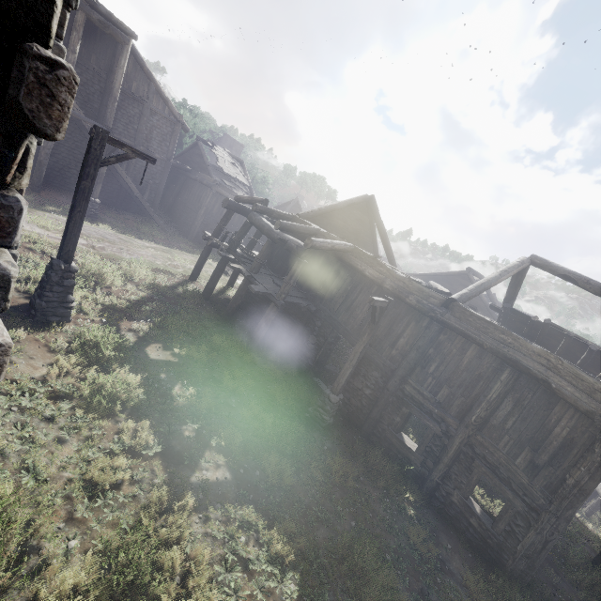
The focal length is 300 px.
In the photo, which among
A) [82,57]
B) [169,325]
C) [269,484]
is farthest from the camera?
[82,57]

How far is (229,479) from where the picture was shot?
661 cm

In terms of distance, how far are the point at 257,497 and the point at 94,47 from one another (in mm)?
25489

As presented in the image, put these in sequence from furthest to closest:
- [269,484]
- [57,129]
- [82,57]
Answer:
[82,57] > [269,484] > [57,129]

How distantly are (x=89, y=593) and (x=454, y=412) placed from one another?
9119mm

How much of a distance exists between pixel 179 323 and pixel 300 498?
24.5 ft

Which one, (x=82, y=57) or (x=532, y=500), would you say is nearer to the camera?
(x=532, y=500)

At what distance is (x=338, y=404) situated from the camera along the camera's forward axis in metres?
10.0

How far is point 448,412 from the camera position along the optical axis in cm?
927

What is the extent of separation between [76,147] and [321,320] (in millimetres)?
20083

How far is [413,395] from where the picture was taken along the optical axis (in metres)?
9.95

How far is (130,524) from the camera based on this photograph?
16.1 feet

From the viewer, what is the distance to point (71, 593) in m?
3.90

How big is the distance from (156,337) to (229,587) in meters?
7.38

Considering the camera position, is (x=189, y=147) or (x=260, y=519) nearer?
(x=260, y=519)

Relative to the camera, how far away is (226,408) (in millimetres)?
8719

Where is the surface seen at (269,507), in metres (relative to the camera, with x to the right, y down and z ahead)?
(-0.66, 4.36, 6.32)

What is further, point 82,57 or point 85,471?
point 82,57

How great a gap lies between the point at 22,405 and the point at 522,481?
11.5 m

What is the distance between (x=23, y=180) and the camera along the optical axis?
78.5 inches

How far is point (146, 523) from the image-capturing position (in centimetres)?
495

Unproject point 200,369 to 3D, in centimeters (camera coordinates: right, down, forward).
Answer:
(-320, 221, 960)

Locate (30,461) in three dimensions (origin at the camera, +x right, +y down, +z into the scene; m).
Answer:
(-4.37, 2.61, 4.87)
